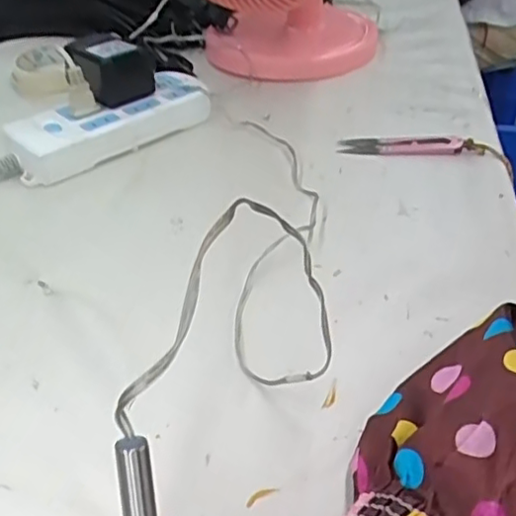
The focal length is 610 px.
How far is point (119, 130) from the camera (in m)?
0.53
